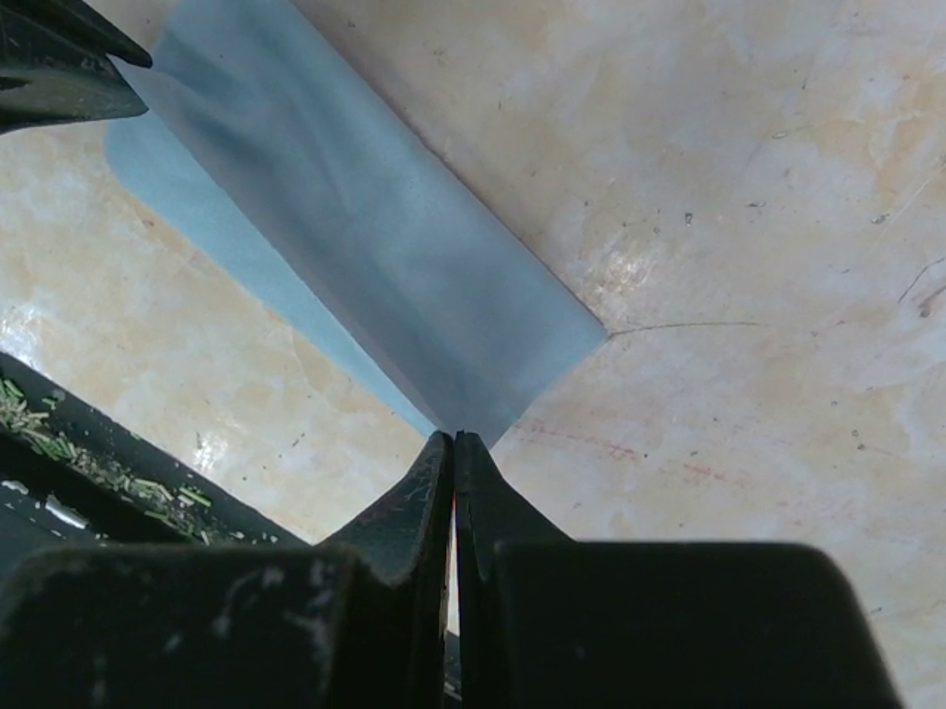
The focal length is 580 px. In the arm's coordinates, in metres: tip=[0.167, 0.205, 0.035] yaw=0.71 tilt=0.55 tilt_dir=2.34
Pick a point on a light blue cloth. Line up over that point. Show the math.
Light blue cloth: at (311, 192)
Going straight down, the gripper lands at: (462, 404)
Error right in the image ~ -0.041 m
Error up in the image ~ 0.059 m
Image right, in the arm's axes = (cos(yaw), sin(yaw)) = (cos(0.71), sin(0.71)) = (0.758, 0.652)
Image up, in the arm's axes = (-sin(yaw), cos(yaw)) = (-0.652, 0.758)
Move = error right * image right + error up * image up = -0.041 * (0.758, 0.652) + 0.059 * (-0.652, 0.758) = (-0.070, 0.018) m
New position = tip + move = (0.167, 0.205) + (-0.070, 0.018) = (0.097, 0.223) m
Distance to move = sqrt((-0.070)**2 + 0.018**2) = 0.072 m
Lined up before the move (within 0.02 m)? 0.072 >= 0.02, so no
